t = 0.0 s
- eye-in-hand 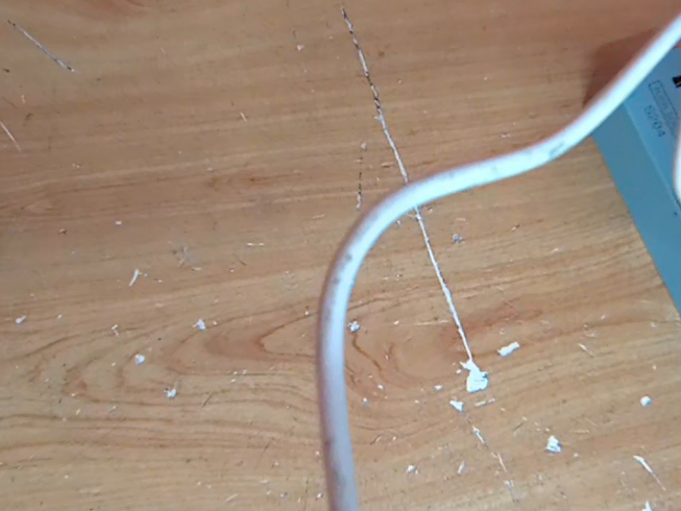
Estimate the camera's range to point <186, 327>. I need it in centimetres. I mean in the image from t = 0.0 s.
29.3 cm
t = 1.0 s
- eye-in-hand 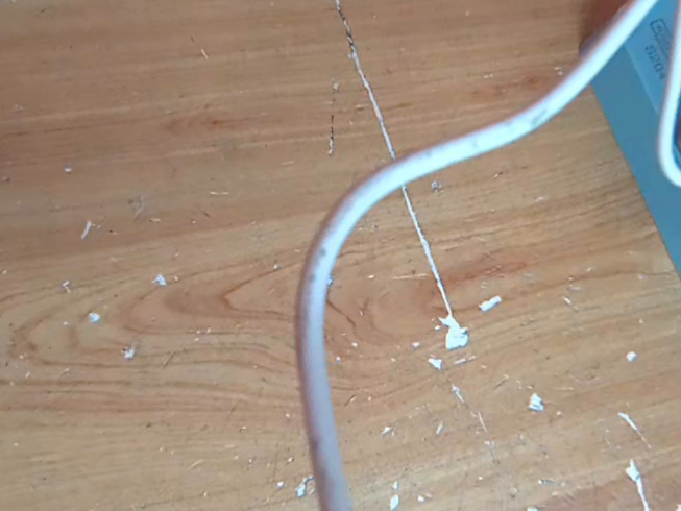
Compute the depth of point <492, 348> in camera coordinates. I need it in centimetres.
29.4 cm
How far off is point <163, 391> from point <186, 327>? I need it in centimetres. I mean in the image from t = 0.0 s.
2.6 cm
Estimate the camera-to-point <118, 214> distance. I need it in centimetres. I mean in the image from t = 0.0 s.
30.1 cm
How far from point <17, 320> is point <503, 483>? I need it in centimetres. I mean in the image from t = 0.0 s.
21.1 cm
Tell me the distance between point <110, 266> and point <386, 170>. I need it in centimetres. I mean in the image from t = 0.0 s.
12.8 cm
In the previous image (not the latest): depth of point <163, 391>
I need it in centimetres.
28.5 cm
